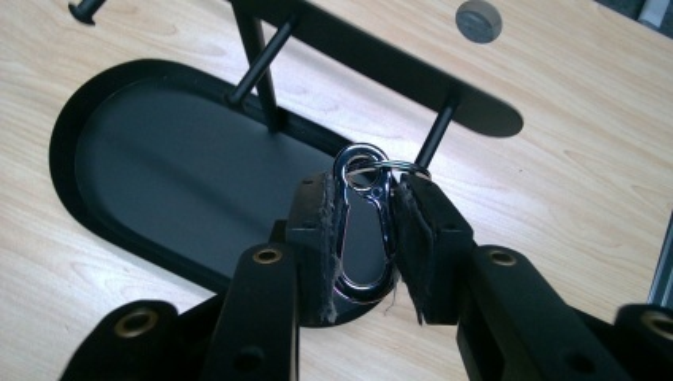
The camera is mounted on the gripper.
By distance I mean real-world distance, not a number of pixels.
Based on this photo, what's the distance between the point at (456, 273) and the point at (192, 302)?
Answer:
263 mm
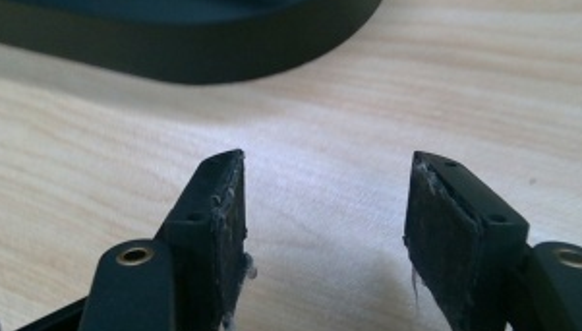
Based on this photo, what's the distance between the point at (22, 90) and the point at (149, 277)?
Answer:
137 mm
